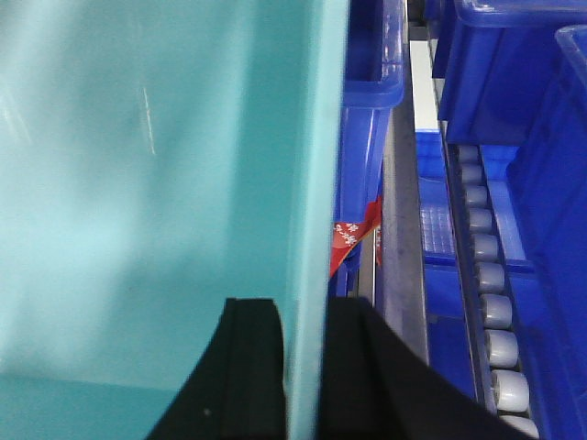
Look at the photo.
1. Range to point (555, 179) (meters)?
Depth: 0.432 m.
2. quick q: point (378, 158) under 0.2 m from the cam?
no
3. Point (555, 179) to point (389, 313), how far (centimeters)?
approx 20.4 cm
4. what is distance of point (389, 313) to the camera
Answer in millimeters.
About 411 mm.
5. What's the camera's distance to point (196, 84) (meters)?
Approximately 0.221 m.
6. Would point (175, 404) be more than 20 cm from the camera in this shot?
no
